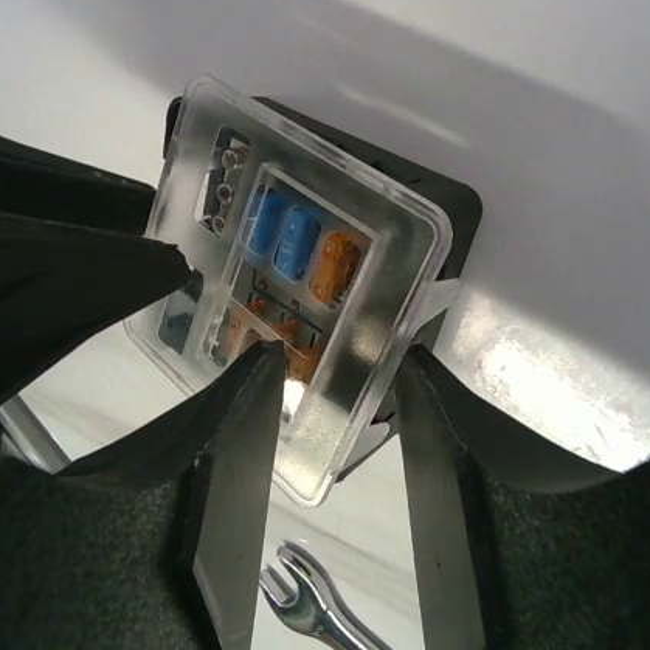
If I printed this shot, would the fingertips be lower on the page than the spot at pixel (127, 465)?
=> no
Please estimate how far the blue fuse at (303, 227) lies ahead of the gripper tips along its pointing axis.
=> around 2.4 centimeters
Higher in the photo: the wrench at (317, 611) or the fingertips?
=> the fingertips
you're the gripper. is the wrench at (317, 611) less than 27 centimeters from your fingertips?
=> yes
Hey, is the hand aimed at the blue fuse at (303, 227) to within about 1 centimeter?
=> no
